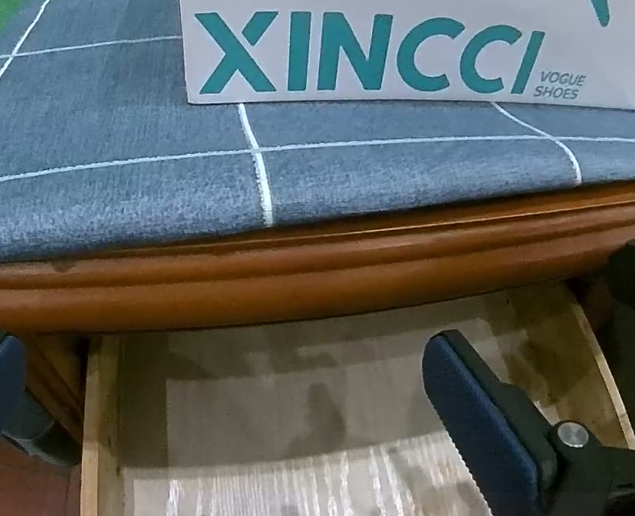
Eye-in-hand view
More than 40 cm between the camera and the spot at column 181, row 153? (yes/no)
no

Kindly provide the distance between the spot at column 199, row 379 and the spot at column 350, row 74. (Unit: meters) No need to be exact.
The distance is about 0.25 m.

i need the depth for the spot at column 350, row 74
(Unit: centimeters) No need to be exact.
That's 19 cm.

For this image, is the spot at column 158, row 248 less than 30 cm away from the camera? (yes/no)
yes

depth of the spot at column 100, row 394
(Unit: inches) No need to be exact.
Its depth is about 10 in.

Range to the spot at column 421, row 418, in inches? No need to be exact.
I'd say 14 in.

